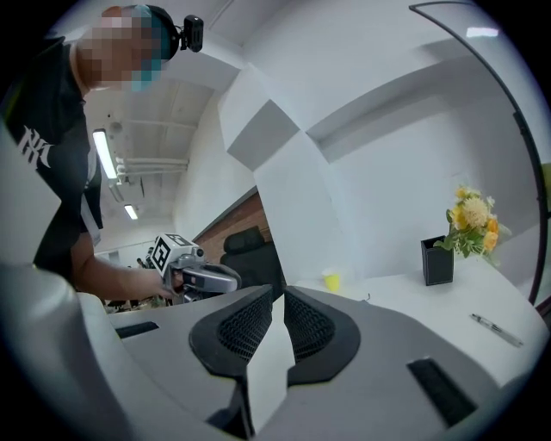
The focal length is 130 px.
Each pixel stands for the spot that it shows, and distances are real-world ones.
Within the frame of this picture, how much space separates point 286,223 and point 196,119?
2185mm

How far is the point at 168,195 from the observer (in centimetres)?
297.1

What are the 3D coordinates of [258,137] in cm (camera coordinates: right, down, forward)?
(-9.4, -44.1, 61.1)

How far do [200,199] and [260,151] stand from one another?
143.6 centimetres

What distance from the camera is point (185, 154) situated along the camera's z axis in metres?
2.061

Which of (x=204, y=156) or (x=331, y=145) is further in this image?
(x=204, y=156)

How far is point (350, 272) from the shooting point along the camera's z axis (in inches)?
19.39

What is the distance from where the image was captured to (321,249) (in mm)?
574

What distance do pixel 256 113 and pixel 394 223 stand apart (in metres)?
0.830

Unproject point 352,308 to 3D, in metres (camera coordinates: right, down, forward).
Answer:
(0.045, 0.053, 0.063)

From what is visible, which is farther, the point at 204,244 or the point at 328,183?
the point at 204,244

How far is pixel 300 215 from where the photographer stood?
2.045 feet

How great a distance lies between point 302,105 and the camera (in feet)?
1.733

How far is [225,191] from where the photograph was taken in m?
1.201

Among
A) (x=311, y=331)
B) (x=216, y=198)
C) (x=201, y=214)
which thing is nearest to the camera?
(x=311, y=331)

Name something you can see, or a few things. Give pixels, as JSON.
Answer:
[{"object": "holder", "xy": [438, 261]}]

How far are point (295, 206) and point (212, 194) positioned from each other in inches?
45.88

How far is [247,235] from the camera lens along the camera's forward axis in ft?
3.244
